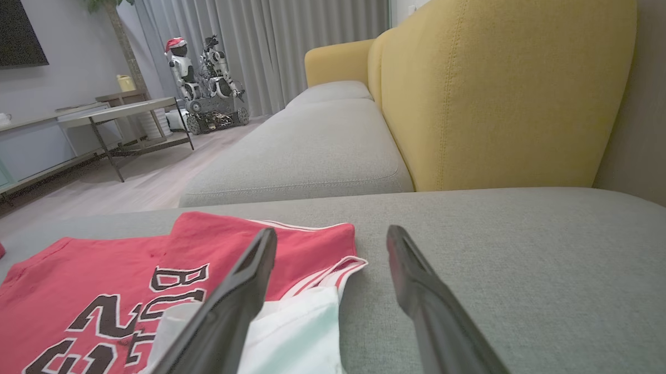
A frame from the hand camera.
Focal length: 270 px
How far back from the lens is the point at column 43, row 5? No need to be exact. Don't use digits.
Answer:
seven feet
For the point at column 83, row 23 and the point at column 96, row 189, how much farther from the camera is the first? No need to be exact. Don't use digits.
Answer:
three feet
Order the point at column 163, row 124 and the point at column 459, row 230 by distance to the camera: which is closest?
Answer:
the point at column 459, row 230
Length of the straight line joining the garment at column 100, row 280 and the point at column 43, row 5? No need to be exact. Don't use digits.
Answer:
eleven feet
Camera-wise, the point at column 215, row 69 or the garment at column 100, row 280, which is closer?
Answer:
the garment at column 100, row 280
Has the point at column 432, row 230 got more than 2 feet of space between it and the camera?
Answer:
no
